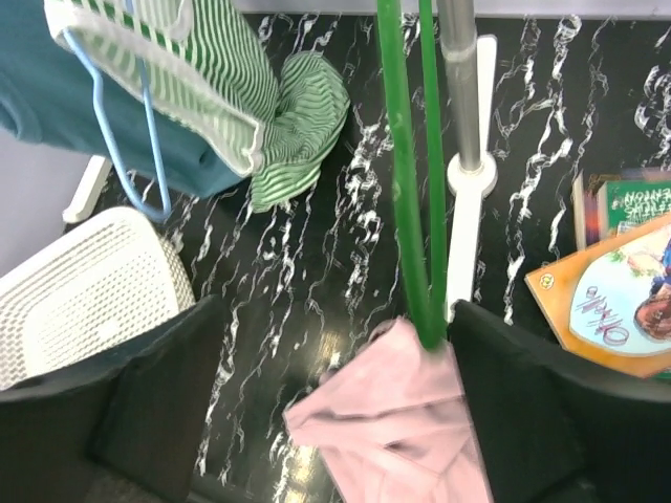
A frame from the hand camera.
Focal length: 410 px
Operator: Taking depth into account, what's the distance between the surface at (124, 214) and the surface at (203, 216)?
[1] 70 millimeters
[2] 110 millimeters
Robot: [2]
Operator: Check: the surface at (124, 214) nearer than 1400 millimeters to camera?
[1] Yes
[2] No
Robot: [1]
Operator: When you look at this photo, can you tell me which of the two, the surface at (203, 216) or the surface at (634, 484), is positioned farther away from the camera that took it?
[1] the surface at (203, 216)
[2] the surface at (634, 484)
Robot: [1]
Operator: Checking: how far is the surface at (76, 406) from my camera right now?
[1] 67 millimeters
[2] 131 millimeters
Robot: [1]
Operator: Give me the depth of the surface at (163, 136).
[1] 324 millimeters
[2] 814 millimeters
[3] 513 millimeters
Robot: [3]
